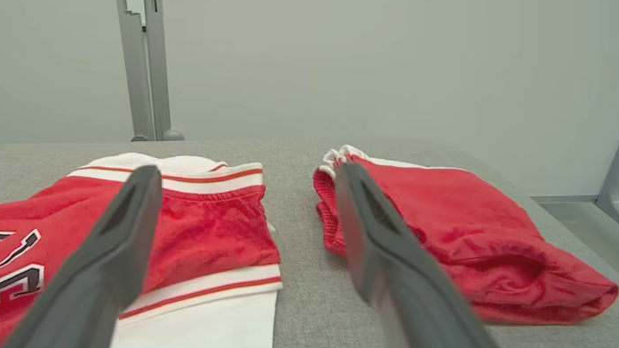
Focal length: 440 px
### For the point at [121, 282] and the point at [556, 83], whose distance to the camera is larger?
the point at [556, 83]

### Judge whether the point at [592, 38] lies more than 40 cm away from the camera.
yes

### Taking the point at [95, 164] as the closer one, how much farther is the point at [488, 146]?
63.9 cm

### Distance of the point at [368, 112] from the lens?
88.8 cm

### Taking 200 cm as the threshold, is the point at [586, 27] beyond it from the camera?
no

